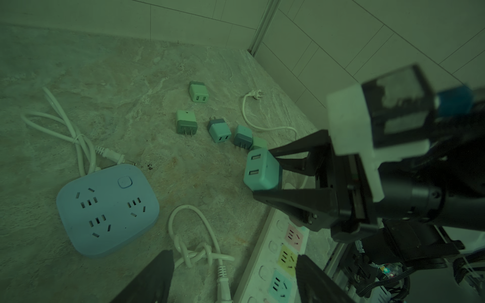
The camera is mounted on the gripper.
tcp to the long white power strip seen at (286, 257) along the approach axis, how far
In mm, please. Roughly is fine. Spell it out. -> One hundred twenty-three millimetres
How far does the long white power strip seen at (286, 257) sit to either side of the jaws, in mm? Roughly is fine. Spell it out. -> Right ninety millimetres
